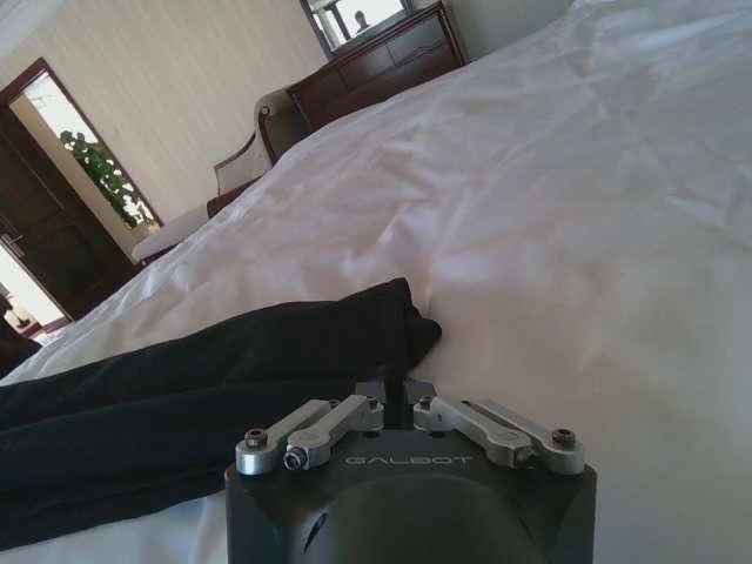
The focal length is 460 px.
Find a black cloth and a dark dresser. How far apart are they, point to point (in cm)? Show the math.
Black cloth: at (126, 435), depth ~ 26.5 cm
Dark dresser: at (414, 52), depth ~ 288.4 cm
Difference across the image ~ 162.0 cm
Depth difference = 288.4 - 26.5 = 261.9 cm
Straight-line distance = sqrt(difference across the image**2 + depth difference**2) = sqrt(162.0**2 + 261.9**2) = 308.0 cm
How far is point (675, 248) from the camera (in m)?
0.22
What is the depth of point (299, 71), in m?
3.57
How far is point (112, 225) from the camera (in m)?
5.14
